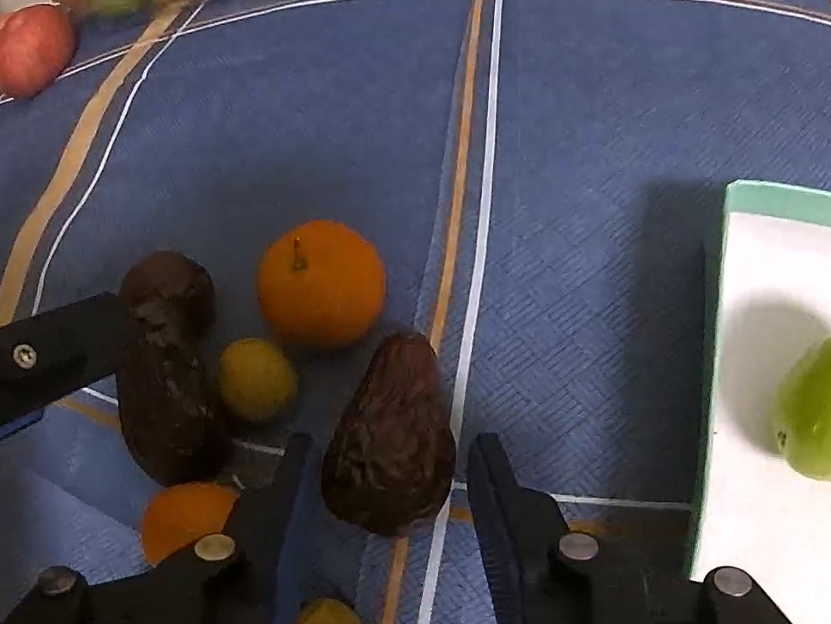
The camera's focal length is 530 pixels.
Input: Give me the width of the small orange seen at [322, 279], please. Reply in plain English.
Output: 3.7 cm or so.
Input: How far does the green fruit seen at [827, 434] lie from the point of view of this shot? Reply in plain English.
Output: The depth is 8.8 cm.
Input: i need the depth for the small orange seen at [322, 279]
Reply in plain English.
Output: Its depth is about 14.4 cm.
